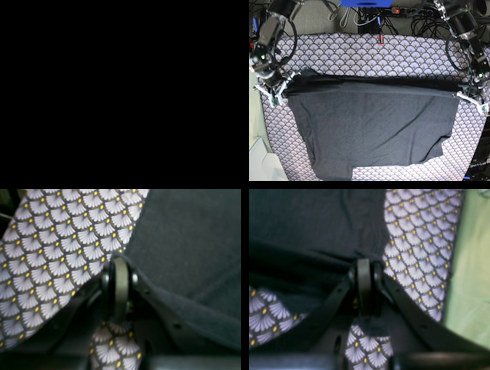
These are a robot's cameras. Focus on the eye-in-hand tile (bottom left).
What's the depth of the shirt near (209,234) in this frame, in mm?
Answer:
214 mm
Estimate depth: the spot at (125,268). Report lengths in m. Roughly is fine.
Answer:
0.10 m
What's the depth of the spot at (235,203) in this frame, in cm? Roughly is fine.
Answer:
22 cm
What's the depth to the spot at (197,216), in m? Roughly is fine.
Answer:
0.22 m
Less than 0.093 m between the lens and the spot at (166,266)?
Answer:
No
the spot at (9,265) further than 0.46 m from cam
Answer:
No
